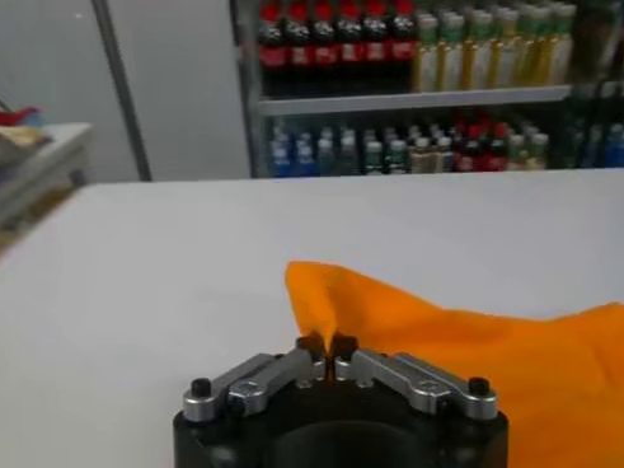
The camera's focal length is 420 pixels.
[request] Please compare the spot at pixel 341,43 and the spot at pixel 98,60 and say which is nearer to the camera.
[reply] That would be the spot at pixel 341,43.
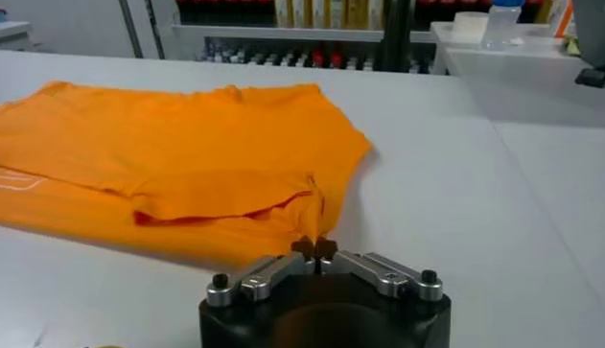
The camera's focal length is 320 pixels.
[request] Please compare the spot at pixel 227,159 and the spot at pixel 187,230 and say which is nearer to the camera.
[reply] That would be the spot at pixel 187,230.
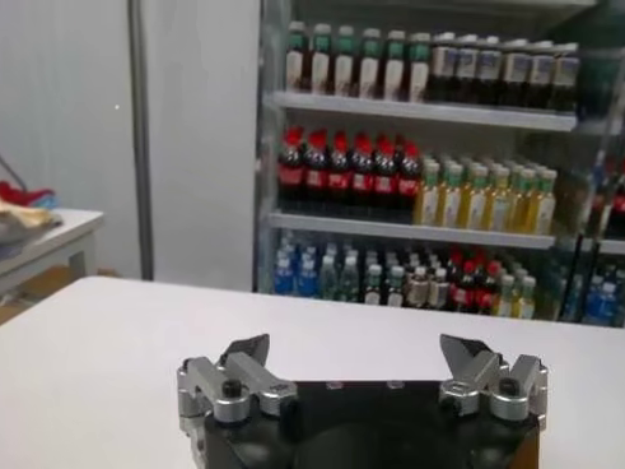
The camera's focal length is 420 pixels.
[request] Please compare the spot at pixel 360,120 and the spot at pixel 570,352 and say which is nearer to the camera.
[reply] That would be the spot at pixel 570,352.
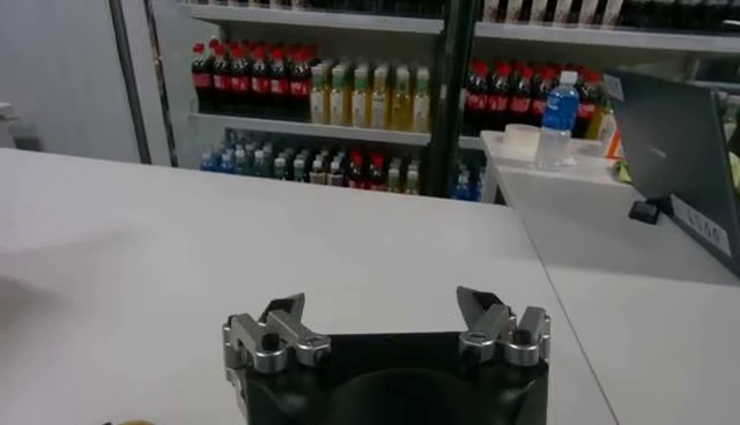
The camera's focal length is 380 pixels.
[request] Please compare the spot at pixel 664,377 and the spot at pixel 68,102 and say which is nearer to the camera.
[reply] That would be the spot at pixel 664,377.
